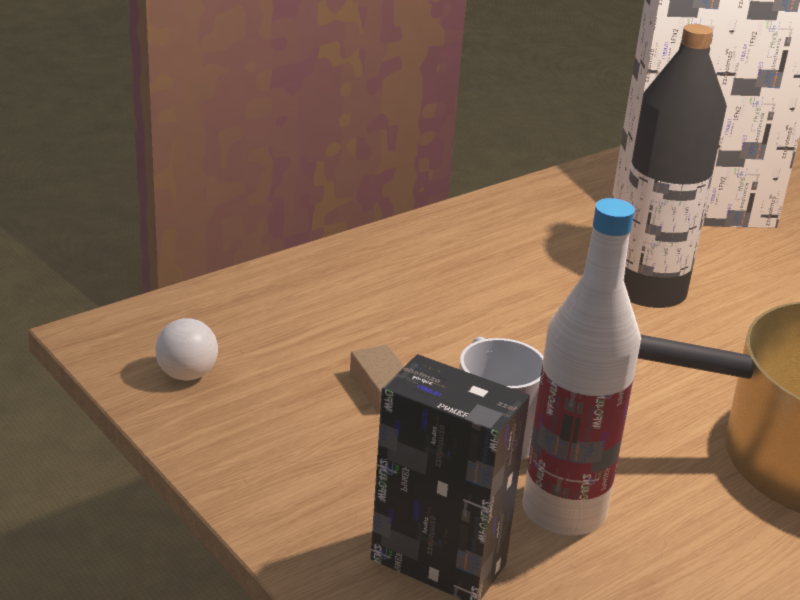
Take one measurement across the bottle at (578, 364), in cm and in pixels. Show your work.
Physical size: about 7.3 cm
Endpoints: (543, 359), (633, 374)
Apparent size = sqrt((633 - 543)^2 + (374 - 359)^2) = 91 px
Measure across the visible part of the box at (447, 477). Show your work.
Physical size: about 11.2 cm
Endpoints: (376, 468), (516, 487)
Apparent size = sqrt((516 - 376)^2 + (487 - 468)^2) = 141 px
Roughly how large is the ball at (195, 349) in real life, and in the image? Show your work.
Physical size: about 5.9 cm
Endpoints: (155, 349), (217, 349)
Apparent size = 217 - 155 = 62 px
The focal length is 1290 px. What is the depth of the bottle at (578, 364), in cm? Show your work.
Depth = focal length * physical size / apparent size = 1290 * 7.3 / 91 = 103.5 cm
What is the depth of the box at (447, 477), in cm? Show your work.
Depth = focal length * physical size / apparent size = 1290 * 11.2 / 141 = 102.5 cm
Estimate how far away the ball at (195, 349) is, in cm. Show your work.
Depth = focal length * physical size / apparent size = 1290 * 5.9 / 62 = 122.8 cm
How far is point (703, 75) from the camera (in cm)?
132.9
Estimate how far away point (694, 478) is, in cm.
119.8
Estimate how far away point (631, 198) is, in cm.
141.2
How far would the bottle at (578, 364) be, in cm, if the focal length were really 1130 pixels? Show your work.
Depth = focal length * physical size / apparent size = 1130 * 7.3 / 91 = 90.6 cm
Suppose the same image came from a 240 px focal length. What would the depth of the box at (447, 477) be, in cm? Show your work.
Depth = focal length * physical size / apparent size = 240 * 11.2 / 141 = 19.1 cm
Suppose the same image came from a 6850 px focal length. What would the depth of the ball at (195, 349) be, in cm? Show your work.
Depth = focal length * physical size / apparent size = 6850 * 5.9 / 62 = 651.9 cm
